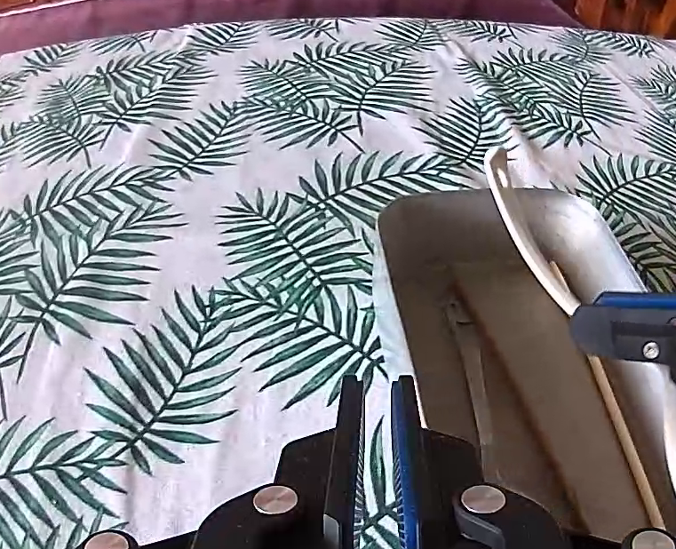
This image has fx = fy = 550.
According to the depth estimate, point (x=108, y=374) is 255mm from the camera.
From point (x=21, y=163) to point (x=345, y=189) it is 264mm.
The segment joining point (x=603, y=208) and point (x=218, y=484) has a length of 302mm.
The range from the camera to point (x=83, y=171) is 371mm.
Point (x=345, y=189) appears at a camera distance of 357mm.
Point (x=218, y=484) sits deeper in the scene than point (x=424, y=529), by 142mm.
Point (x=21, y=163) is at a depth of 381mm.
